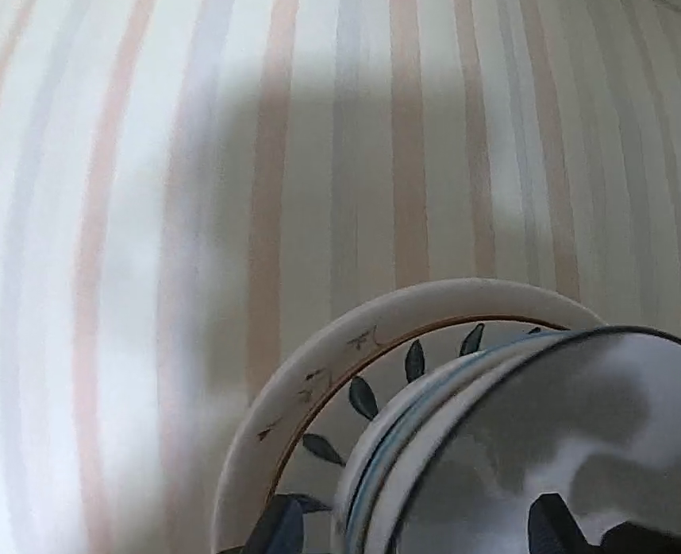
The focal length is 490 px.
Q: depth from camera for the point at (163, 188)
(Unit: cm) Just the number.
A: 19.5
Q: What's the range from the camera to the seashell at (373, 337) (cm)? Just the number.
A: Seashell not found
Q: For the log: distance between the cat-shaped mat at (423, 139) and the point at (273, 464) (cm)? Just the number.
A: No cat-shaped mat in this image
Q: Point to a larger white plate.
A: (283, 408)
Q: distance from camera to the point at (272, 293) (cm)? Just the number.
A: 19.2
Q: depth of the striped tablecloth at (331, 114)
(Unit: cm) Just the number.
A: 21.4
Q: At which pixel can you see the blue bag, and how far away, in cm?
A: Not in the image
